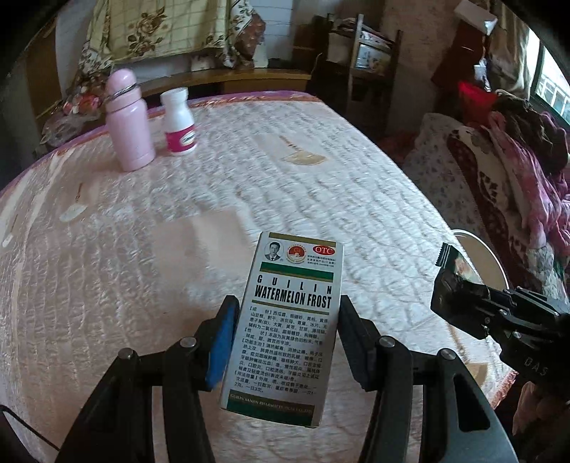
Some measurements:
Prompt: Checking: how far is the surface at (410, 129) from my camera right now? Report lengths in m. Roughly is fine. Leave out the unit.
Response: 1.26

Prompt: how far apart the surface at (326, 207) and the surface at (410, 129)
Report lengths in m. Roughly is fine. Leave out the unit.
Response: 1.56

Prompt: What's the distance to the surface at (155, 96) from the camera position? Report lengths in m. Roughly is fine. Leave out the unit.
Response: 0.92

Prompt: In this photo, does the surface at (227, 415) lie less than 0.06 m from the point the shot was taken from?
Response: no

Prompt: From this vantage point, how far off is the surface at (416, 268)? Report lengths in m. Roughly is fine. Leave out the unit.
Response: 0.22

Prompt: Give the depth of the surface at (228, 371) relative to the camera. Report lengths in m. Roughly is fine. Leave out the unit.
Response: 0.09

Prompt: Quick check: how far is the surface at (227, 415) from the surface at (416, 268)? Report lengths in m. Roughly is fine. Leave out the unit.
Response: 0.24

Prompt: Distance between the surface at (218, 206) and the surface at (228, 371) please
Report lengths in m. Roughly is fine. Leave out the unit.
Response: 0.19

